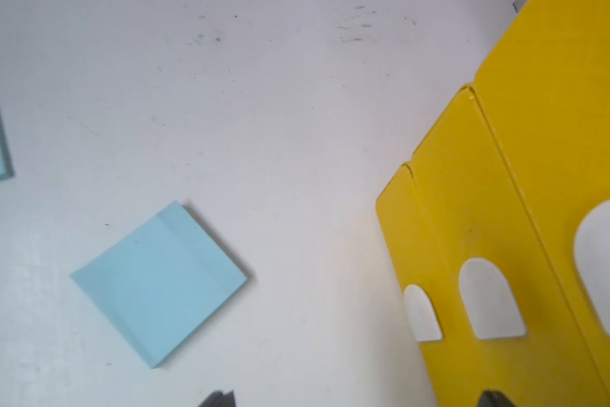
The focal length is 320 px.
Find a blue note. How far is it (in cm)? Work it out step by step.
Location: (165, 277)
Opposite edges: (124, 238), (200, 324)
Apparent size = √((200 − 124)² + (324 − 238)²) = 115 px
True size ≈ 7.8 cm
Distance = focal length × true size ÷ apparent size = 320 × 7.8 ÷ 115 = 21.7 cm
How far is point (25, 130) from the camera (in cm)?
23.6
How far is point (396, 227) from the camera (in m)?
0.243
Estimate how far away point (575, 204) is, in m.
0.113
